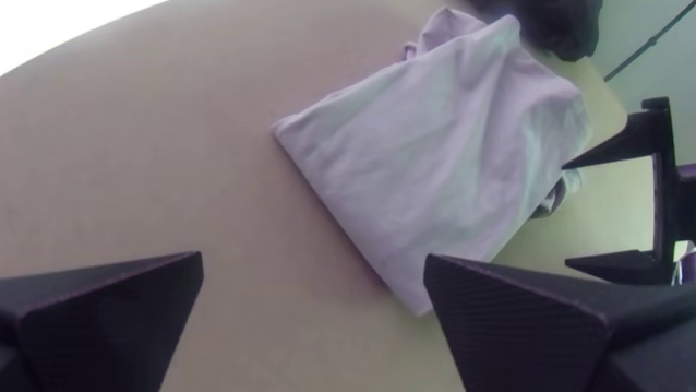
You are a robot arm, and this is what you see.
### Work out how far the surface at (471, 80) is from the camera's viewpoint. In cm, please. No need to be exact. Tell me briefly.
Roughly 35 cm.

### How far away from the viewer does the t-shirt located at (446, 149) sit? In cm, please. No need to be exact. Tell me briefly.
Close to 31 cm.

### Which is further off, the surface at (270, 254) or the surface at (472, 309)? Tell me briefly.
The surface at (270, 254) is further away.

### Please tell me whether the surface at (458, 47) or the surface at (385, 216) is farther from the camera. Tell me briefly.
That's the surface at (458, 47).

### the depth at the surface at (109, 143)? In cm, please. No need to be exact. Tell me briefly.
That's 27 cm.

